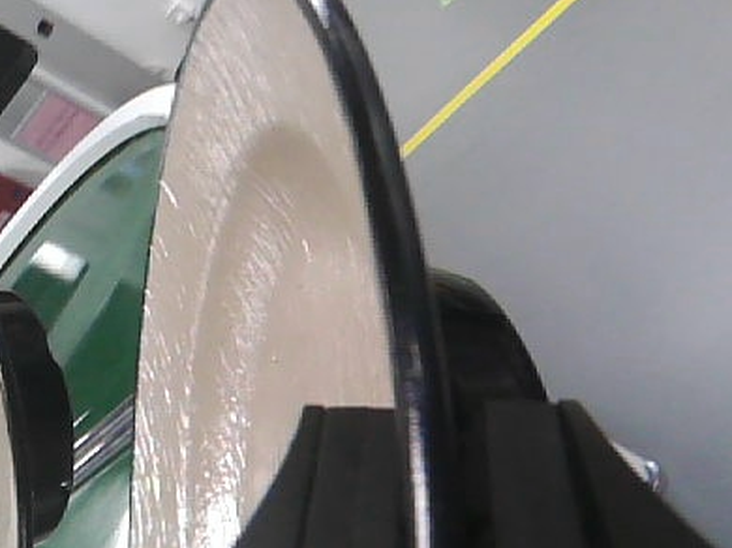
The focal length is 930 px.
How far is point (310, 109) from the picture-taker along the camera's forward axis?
183 millimetres

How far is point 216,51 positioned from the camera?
21.4 cm

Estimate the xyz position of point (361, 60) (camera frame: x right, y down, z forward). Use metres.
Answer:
(-0.001, -0.028, 0.119)

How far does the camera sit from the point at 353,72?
0.383 ft

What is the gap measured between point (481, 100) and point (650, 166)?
1.773 ft

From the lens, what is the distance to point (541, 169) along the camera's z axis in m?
1.945

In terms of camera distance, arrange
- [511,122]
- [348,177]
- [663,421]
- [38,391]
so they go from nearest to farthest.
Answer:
[348,177] → [38,391] → [663,421] → [511,122]

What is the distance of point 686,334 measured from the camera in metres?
1.454

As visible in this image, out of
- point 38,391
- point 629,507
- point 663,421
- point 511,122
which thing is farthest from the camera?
point 511,122

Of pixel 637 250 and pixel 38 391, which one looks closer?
pixel 38 391

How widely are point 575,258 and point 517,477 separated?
5.543ft

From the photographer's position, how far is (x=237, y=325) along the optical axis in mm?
255

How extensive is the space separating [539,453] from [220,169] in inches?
6.12

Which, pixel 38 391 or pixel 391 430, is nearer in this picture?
pixel 391 430

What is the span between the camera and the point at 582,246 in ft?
5.762

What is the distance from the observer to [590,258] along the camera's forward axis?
5.657 feet

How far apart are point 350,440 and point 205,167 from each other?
15.1cm

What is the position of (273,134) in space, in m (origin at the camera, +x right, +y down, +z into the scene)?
(-0.021, -0.032, 0.209)

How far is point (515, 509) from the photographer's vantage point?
0.099 m

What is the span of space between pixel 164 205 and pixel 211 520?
0.088 meters

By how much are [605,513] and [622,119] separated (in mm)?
1718

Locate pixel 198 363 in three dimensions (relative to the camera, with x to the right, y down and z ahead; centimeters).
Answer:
(-4.7, 2.5, 26.7)

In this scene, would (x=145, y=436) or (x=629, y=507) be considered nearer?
(x=629, y=507)
